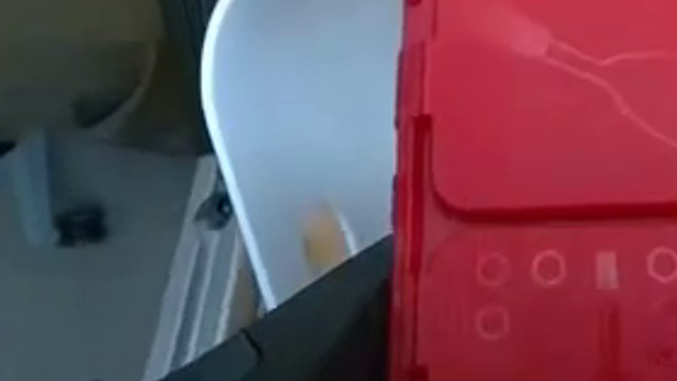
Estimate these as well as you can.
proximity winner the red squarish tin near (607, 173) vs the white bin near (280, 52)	The red squarish tin.
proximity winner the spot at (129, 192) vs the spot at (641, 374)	The spot at (641, 374).
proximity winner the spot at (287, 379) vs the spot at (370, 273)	The spot at (287, 379).
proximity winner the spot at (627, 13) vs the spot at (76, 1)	The spot at (627, 13).
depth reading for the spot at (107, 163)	47 in.
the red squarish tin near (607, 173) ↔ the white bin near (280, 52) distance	3 in.
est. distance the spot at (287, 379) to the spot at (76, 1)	20 in.
